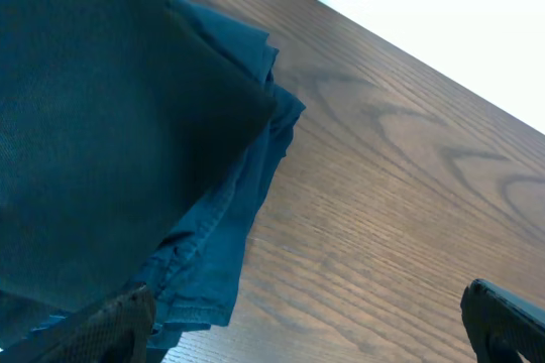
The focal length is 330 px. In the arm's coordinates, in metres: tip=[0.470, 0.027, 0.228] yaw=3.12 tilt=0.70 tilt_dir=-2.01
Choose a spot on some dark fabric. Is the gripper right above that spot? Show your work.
Dark fabric: at (127, 115)
Spot straight below the gripper: (238, 262)
Gap right in the picture ≈ -0.072 m
Gap up in the picture ≈ 0.083 m
Picture right, in the arm's axes = (cos(yaw), sin(yaw)) = (cos(3.12), sin(3.12)) = (-1.000, 0.022)
Picture up, in the arm's axes = (-sin(yaw), cos(yaw)) = (-0.022, -1.000)
Move = gap right · picture right + gap up · picture up = -0.072 · (-1.000, 0.022) + 0.083 · (-0.022, -1.000) = (0.070, -0.085) m
Goal = tip + move = (0.470, 0.027) + (0.070, -0.085) = (0.540, -0.058) m
Distance to move = √(0.070² + (-0.085)²) = 0.110 m
Lined up (within 0.02 m)? 0.110 ≥ 0.02, so no
